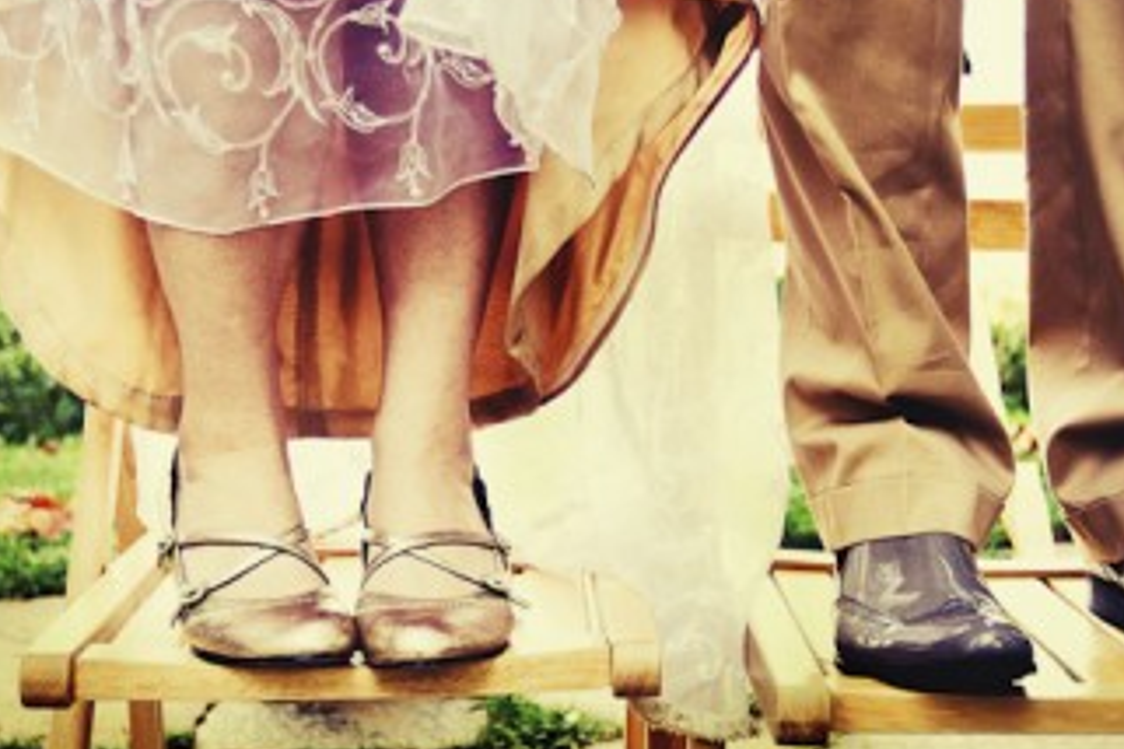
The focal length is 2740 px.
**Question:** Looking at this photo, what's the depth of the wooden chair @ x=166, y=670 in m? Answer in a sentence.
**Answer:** I'd estimate 2.04m.

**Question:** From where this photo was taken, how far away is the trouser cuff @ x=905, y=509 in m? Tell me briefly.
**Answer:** Around 2.10m.

